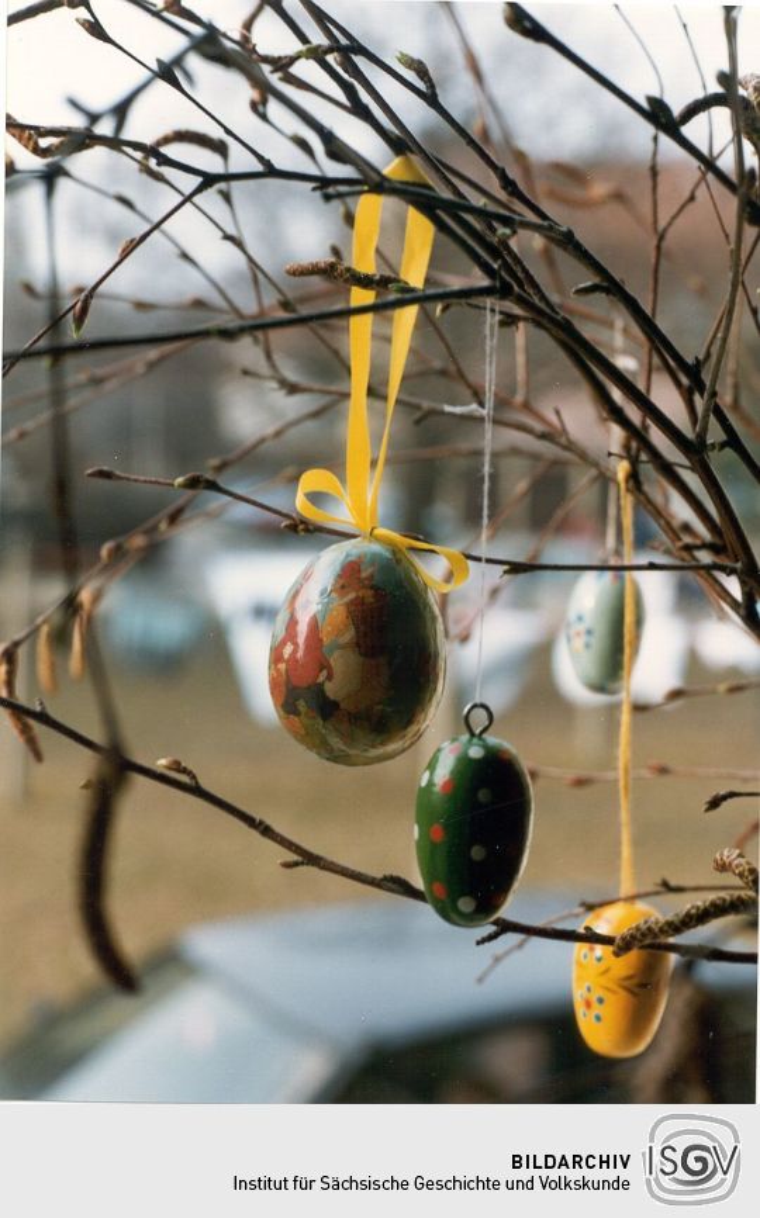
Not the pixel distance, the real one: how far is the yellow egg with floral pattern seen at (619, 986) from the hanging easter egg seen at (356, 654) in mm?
~126 mm

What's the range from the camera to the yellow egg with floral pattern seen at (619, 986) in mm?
~513 mm

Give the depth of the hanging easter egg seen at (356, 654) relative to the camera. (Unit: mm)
~472 mm

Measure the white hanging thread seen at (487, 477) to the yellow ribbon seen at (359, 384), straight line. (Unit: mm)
~46 mm

